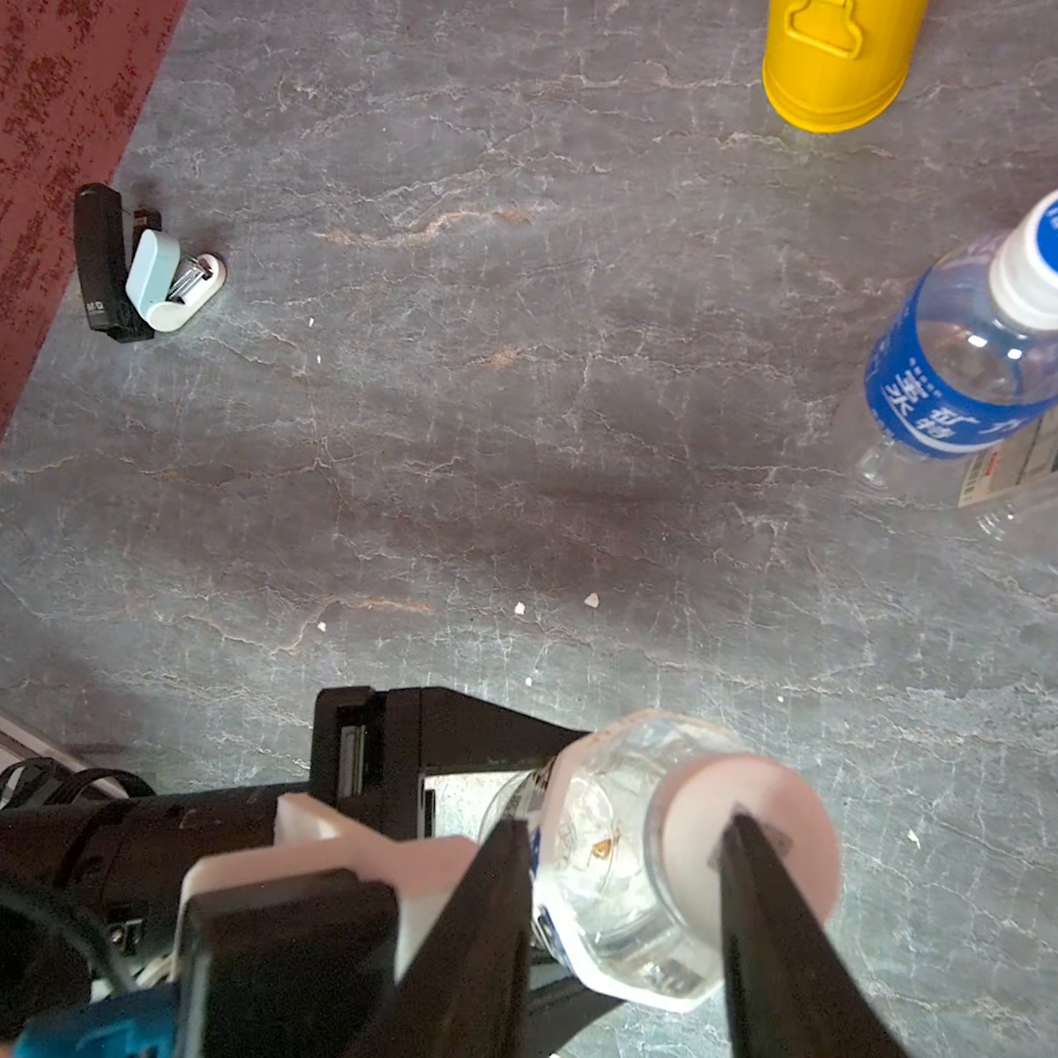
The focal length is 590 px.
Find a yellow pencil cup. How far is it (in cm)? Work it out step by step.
Position in the image: (841, 46)
Edge pixels: (763, 66), (908, 66)
Apparent span = 908 − 763 = 145 px
True span ≈ 8.5 cm
Depth = focal length × true span ÷ apparent span = 590 × 8.5 ÷ 145 = 34.6 cm
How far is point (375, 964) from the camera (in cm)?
8.5
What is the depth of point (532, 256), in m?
0.418
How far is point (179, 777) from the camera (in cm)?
41.6
